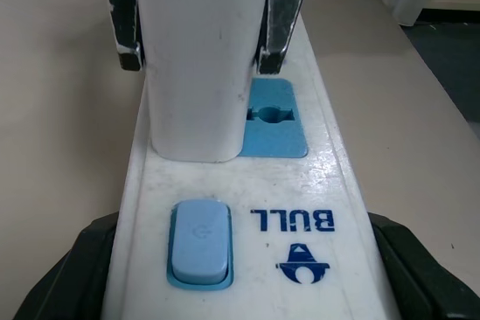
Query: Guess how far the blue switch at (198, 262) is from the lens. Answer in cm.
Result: 6.7 cm.
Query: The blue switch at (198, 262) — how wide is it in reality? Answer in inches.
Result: 0.5 in.
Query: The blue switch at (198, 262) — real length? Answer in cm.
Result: 1.9 cm.
